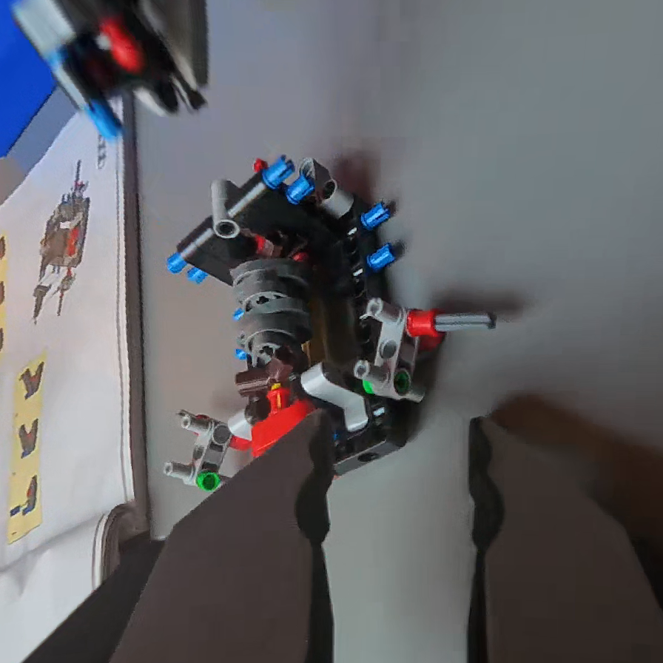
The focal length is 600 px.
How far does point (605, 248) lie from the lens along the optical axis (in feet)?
0.478

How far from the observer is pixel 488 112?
0.188m

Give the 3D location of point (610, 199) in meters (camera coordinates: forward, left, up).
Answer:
(0.150, -0.069, 0.030)

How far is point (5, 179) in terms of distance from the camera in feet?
1.663

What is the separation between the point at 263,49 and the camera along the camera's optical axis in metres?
0.291

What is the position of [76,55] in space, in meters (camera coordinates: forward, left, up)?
(0.138, 0.047, 0.049)

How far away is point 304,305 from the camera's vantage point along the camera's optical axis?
0.603 feet

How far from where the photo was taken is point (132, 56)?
0.460ft

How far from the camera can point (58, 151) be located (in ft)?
1.383

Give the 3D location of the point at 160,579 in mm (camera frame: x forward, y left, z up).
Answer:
(83, 25, -36)

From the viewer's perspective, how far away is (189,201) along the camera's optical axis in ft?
0.980

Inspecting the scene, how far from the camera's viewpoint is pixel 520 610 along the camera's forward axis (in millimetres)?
72
